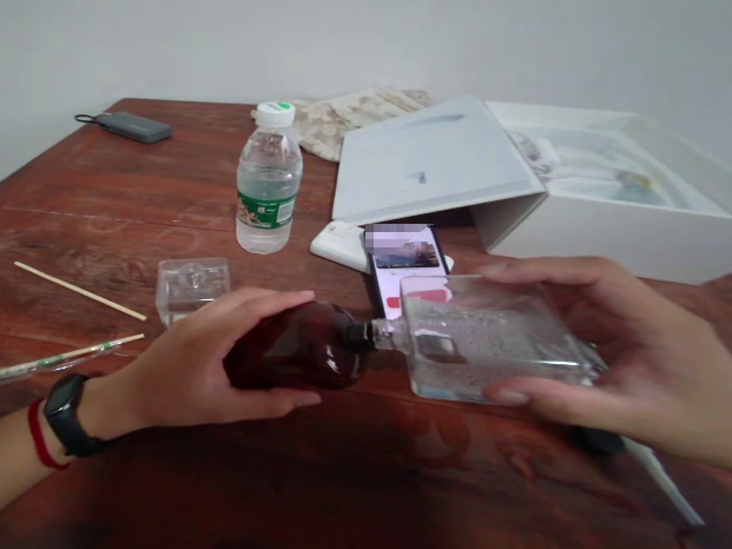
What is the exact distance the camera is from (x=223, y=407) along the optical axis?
0.235 meters

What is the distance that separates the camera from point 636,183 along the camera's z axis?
1.916ft

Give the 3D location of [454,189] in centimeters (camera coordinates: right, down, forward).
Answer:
(9.4, -12.9, 45.8)

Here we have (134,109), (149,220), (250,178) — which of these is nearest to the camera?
(250,178)

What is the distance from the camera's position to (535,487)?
1.152 feet

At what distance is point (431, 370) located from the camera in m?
0.237

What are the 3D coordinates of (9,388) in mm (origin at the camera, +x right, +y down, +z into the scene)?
(-288, 134, 251)

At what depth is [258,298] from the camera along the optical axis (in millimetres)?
247

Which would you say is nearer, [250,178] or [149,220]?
[250,178]

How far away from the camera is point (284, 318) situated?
0.831 ft

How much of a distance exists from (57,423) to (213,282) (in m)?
0.174

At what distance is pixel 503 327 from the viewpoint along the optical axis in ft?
0.920

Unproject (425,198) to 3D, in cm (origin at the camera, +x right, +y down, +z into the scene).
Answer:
(6.5, -11.7, 46.1)

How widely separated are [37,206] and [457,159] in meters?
0.561

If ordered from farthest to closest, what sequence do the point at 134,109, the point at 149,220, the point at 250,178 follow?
the point at 134,109 → the point at 149,220 → the point at 250,178

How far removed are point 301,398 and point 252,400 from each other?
3.1 cm

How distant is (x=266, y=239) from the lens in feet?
1.392

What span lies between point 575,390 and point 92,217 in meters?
0.502

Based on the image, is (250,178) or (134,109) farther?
(134,109)

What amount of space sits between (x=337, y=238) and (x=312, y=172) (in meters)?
0.220

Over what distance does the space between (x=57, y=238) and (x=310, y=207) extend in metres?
0.347

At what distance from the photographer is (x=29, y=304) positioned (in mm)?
303
